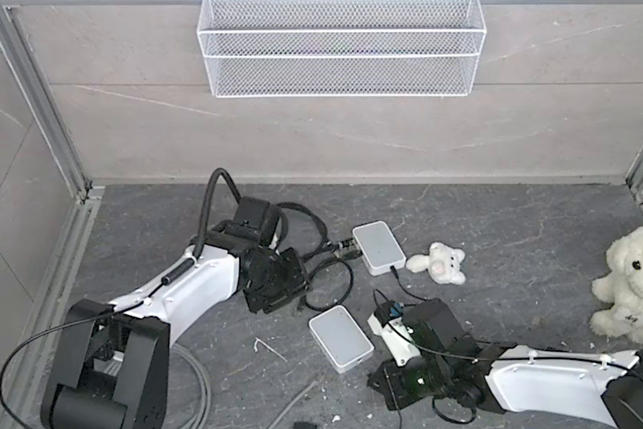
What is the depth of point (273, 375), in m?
0.96
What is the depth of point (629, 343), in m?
1.00
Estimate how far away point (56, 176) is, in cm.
121.0
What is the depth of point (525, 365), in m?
0.64
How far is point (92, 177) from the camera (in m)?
1.26
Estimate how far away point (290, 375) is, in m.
0.95
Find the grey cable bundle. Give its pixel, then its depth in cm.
(207, 401), 91.0 cm
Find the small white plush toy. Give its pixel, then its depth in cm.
(441, 263), 105.4 cm
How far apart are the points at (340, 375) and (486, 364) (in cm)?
32.4
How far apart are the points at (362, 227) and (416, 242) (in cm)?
10.9
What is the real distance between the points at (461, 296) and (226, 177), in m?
0.47
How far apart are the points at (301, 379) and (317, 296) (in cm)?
16.6
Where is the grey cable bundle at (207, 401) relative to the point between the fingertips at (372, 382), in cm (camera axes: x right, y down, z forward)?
-25.7, 2.5, -1.8
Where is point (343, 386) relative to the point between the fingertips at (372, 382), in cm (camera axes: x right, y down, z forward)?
-4.6, 1.1, 1.8
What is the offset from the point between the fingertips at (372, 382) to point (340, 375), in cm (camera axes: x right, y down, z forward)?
-4.9, -0.4, 2.7
